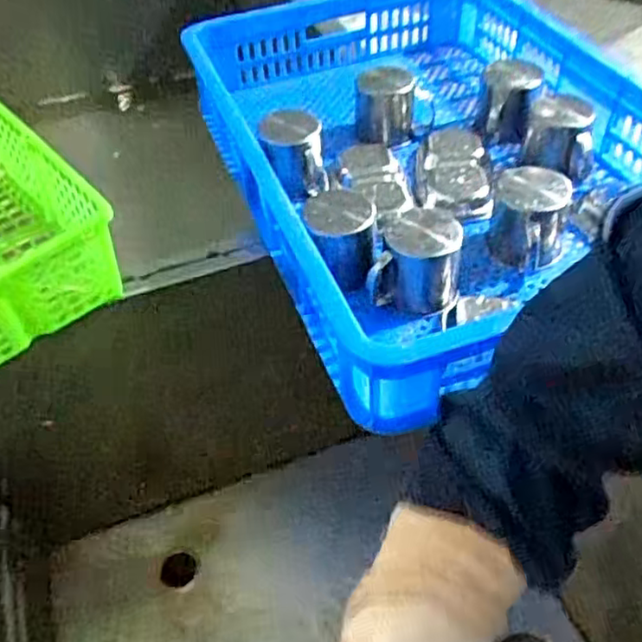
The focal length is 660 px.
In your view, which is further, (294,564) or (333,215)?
(294,564)

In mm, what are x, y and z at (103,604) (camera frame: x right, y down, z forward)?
(-266, 347, 812)

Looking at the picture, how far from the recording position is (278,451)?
0.919m

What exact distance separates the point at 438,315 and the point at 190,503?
484 millimetres

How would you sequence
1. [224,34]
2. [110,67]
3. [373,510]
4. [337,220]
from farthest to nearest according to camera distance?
[110,67], [373,510], [224,34], [337,220]

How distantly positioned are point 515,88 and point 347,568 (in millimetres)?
620

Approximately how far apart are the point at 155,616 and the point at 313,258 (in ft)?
1.769

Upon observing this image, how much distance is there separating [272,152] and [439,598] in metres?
0.480

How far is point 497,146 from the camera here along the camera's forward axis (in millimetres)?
741

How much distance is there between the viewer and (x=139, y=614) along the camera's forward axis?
2.667 ft

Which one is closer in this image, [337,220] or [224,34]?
[337,220]

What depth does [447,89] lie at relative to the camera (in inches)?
33.99

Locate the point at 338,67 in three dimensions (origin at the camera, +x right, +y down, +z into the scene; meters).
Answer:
(0.024, -0.347, 0.908)

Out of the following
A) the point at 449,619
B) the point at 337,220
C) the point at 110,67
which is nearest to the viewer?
the point at 449,619

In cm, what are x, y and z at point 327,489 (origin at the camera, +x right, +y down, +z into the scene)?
(0.9, 23.5, 92.7)

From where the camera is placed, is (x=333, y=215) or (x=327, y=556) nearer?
(x=333, y=215)

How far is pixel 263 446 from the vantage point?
907 mm

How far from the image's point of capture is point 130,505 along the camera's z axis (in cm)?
86.8

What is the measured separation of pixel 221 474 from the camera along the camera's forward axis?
35.68 inches

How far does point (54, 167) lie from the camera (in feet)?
2.085

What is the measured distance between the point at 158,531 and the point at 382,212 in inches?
20.45

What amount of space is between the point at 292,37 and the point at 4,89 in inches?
37.40

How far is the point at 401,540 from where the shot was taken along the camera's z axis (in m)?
0.340
